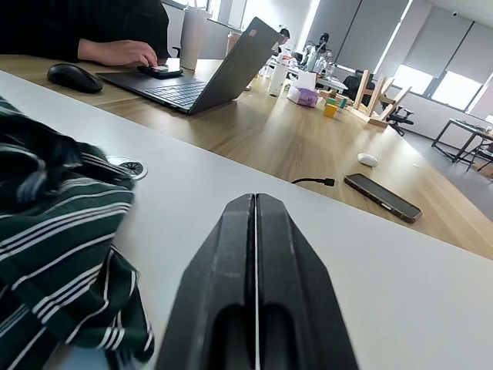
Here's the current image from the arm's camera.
In a mirror-image copy of this picture, where would the black mouse be relative to the phone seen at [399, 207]: left or right?
(A) right (B) left
(A)

Would pulling the phone toward the black mouse mean dragging it to the left in the image?
(A) no (B) yes
(B)

